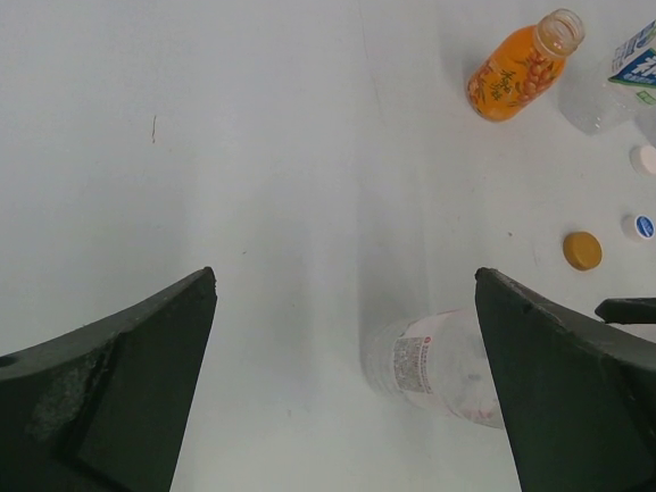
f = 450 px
[INFO] the small orange bottle at <525, 65> sideways distance from gripper (cm; count right as positive): 17
[INFO] the small orange bottle at <525, 65> forward offset from the jaw tips along the tool axis (cm): 29
